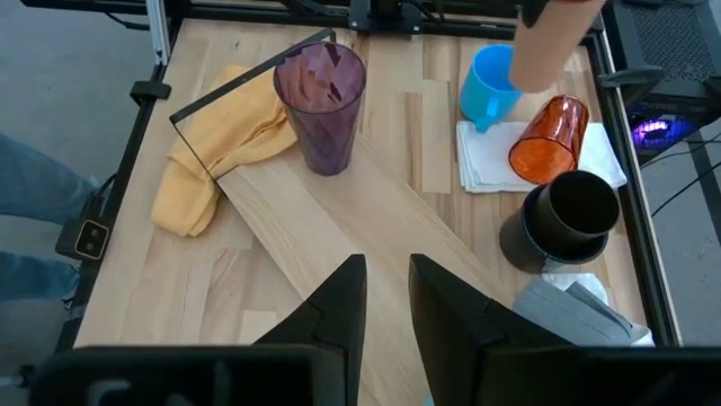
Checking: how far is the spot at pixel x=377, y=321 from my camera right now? Roughly 0.428 m.
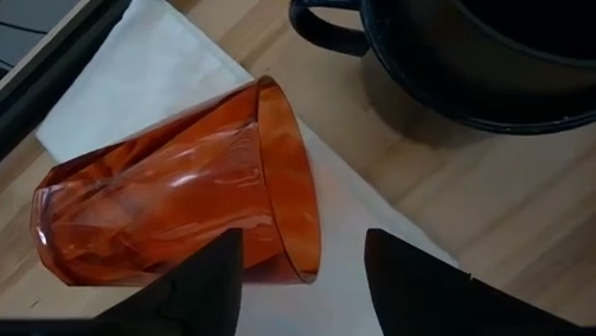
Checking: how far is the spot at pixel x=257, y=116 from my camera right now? Roughly 0.135 m.
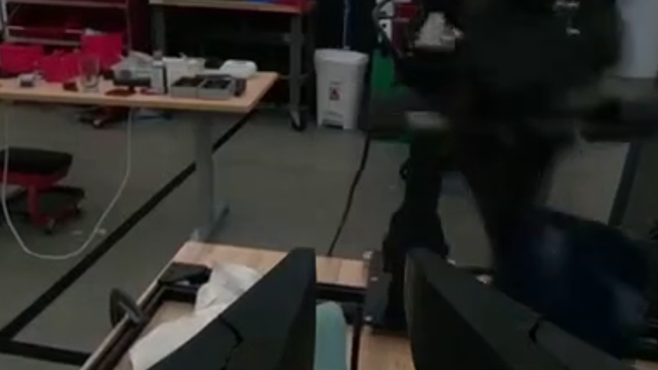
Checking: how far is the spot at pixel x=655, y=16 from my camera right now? Roughly 5.399 m.
